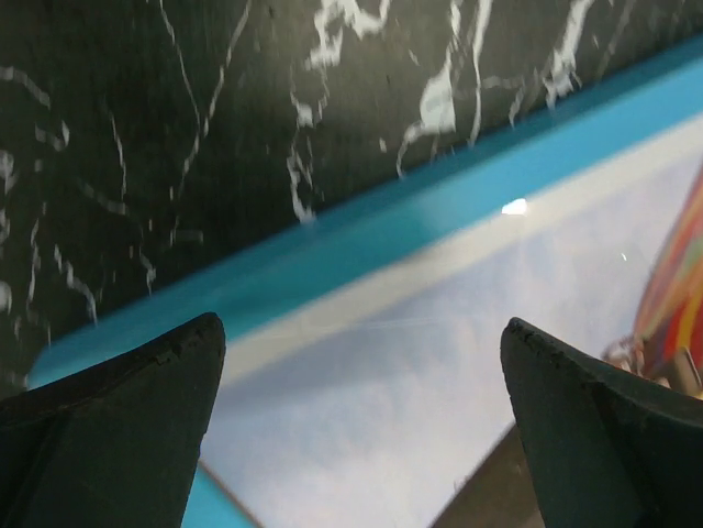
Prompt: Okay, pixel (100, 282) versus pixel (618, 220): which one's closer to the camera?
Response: pixel (100, 282)

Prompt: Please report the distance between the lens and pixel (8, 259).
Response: 14.9cm

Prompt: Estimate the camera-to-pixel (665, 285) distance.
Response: 21.5cm

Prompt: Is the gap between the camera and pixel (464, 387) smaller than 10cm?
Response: no

